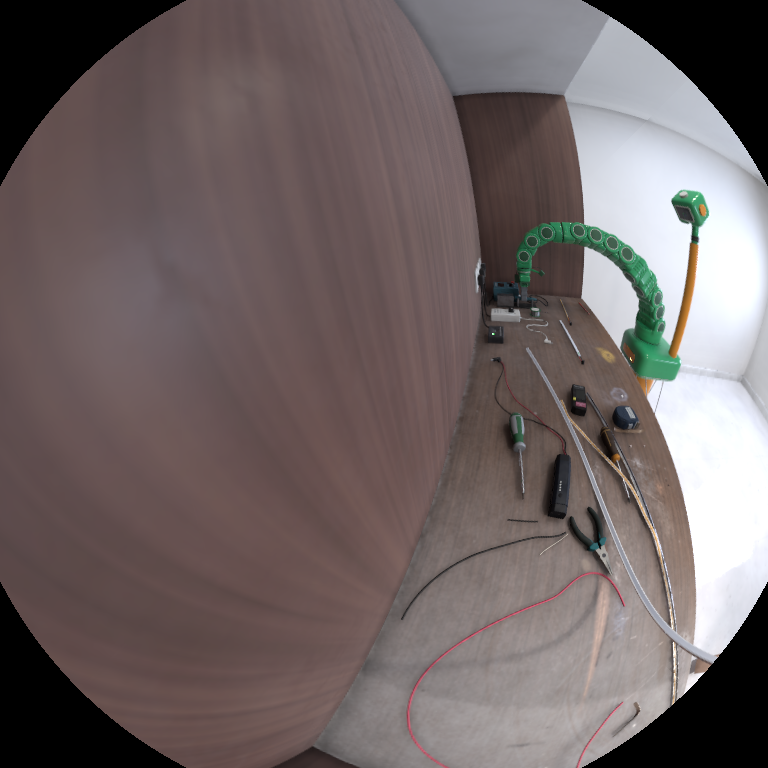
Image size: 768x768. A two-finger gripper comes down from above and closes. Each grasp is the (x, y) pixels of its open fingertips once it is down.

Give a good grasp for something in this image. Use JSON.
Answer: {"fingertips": [[546, 485], [572, 488]]}

